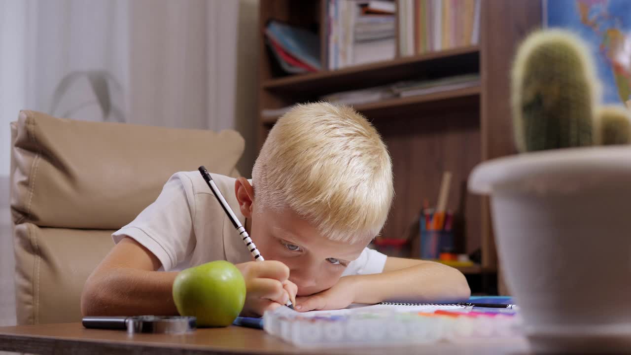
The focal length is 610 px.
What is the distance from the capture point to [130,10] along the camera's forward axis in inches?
95.0

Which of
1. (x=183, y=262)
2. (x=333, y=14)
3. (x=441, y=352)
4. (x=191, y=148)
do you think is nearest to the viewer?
(x=441, y=352)

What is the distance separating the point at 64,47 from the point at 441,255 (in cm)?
162

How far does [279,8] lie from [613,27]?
55.9 inches

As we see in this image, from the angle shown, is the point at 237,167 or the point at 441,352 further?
the point at 237,167

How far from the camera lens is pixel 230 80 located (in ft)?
8.99

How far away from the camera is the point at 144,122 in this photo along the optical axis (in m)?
2.47

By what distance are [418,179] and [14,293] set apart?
5.36 feet

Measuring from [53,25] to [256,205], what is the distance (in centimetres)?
149

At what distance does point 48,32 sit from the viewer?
2203 millimetres

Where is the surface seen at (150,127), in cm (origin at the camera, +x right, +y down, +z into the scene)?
(-45, -14, 166)

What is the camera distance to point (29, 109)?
213cm

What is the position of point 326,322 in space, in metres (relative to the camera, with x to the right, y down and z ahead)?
(0.01, 0.12, 0.50)

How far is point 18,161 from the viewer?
1420 millimetres

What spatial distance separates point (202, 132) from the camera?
1.75 m

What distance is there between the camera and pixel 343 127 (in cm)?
112

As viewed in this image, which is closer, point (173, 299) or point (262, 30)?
point (173, 299)

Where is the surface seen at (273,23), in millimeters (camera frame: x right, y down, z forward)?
(-189, -689, 2756)

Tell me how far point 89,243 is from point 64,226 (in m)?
0.07

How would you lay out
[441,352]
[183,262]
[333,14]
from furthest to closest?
[333,14], [183,262], [441,352]

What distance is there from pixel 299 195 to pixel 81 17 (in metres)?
1.67

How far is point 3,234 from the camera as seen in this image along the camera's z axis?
199 centimetres

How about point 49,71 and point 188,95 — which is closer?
point 49,71
